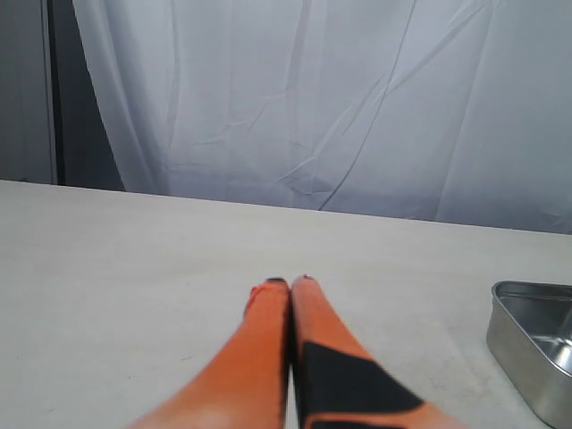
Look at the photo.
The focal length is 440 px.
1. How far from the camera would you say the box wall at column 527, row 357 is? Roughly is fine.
Roughly 0.39 m from the viewpoint.
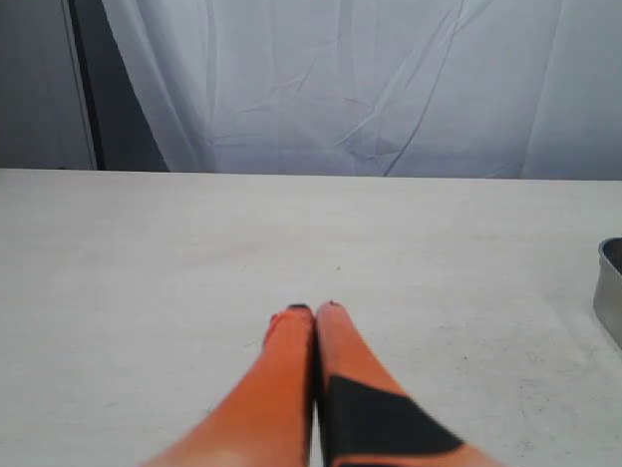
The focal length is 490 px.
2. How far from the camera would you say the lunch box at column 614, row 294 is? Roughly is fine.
Roughly 0.41 m from the viewpoint.
